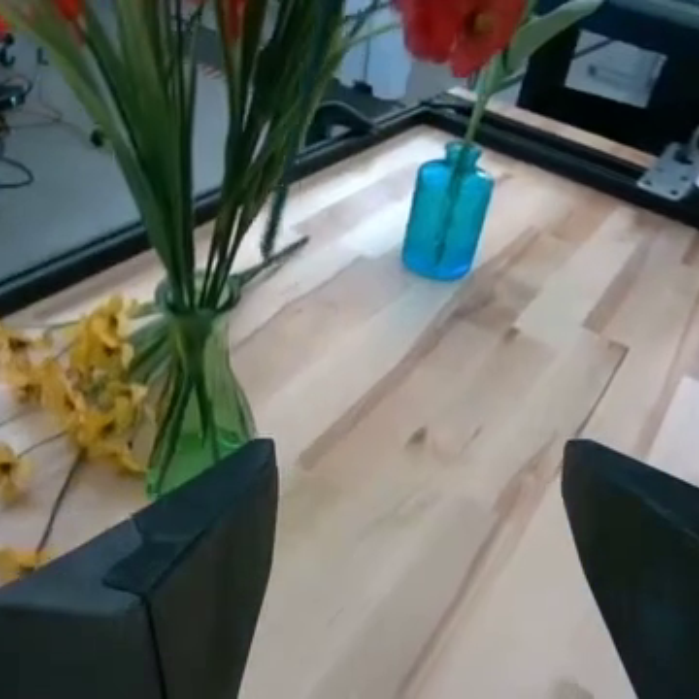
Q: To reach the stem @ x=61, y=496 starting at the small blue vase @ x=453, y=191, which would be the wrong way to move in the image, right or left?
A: right
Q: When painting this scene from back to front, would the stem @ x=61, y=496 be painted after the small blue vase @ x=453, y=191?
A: yes
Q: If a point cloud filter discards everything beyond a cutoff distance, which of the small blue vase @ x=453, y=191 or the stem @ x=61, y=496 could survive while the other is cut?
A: the stem
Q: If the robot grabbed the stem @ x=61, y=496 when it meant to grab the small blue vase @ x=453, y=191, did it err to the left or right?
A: left
